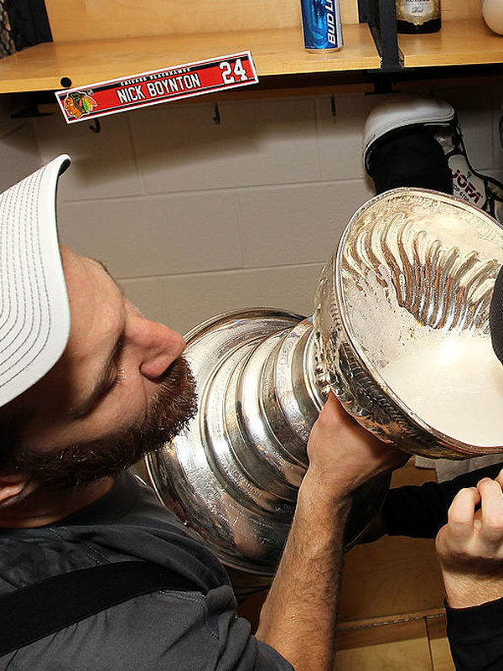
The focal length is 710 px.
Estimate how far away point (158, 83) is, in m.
1.342
